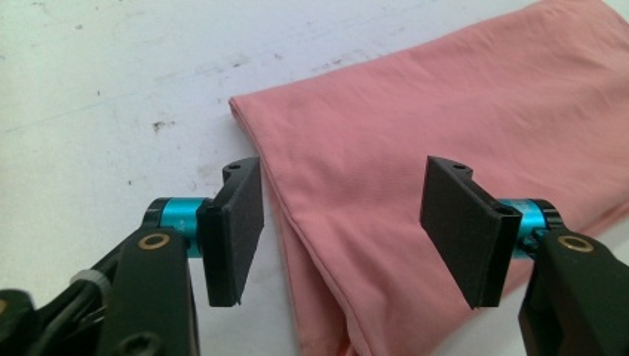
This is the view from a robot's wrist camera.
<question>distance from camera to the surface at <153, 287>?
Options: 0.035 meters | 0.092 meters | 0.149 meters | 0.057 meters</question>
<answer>0.057 meters</answer>
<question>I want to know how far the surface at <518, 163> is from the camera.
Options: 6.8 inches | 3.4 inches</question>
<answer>6.8 inches</answer>
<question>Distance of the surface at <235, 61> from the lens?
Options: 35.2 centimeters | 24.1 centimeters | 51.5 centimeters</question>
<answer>24.1 centimeters</answer>
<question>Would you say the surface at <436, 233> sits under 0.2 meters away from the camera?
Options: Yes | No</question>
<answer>Yes</answer>
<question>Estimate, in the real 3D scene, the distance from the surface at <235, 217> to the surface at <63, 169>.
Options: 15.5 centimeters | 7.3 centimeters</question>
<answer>15.5 centimeters</answer>
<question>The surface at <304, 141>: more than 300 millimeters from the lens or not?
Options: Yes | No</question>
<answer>No</answer>
